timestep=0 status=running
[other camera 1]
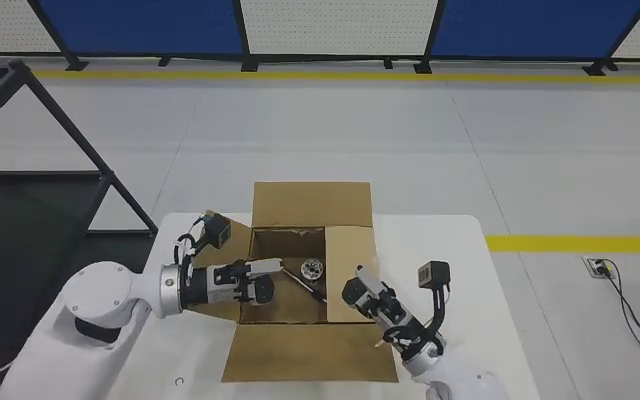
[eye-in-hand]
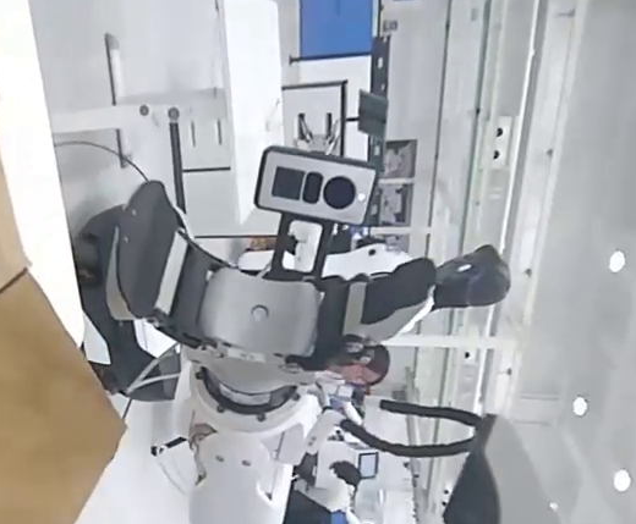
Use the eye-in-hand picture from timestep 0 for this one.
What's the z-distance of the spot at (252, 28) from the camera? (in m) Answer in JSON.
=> {"value_m": 1.81}
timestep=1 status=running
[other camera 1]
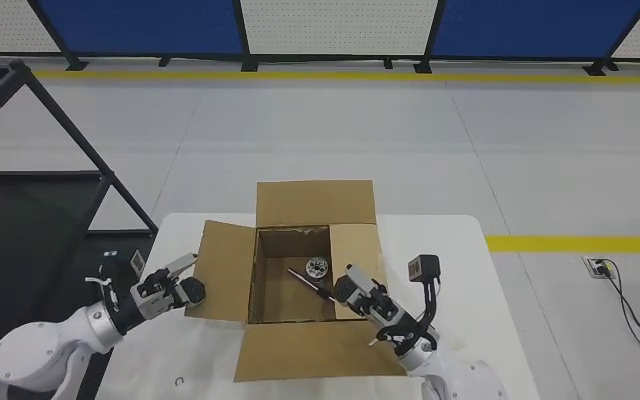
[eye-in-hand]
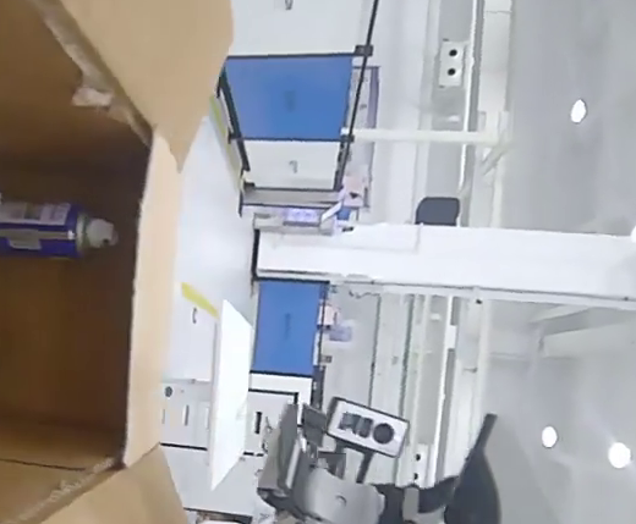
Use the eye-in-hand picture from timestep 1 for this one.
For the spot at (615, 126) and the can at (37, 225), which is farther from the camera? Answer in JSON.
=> {"value": "spot at (615, 126)"}
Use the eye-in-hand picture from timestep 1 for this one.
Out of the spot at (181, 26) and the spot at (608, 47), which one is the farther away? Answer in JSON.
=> {"value": "spot at (608, 47)"}
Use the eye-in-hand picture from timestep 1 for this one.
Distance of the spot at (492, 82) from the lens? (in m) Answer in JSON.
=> {"value_m": 6.70}
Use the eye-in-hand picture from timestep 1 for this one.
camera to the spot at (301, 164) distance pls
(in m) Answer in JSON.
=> {"value_m": 5.81}
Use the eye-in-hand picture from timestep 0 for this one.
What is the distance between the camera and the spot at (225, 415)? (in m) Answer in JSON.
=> {"value_m": 0.36}
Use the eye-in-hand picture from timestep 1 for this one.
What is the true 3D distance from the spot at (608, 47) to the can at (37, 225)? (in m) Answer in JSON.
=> {"value_m": 6.69}
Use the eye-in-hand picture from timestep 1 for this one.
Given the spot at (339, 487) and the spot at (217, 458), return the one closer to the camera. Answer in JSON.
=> {"value": "spot at (339, 487)"}
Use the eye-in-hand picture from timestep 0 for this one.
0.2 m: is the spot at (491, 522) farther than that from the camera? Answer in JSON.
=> {"value": false}
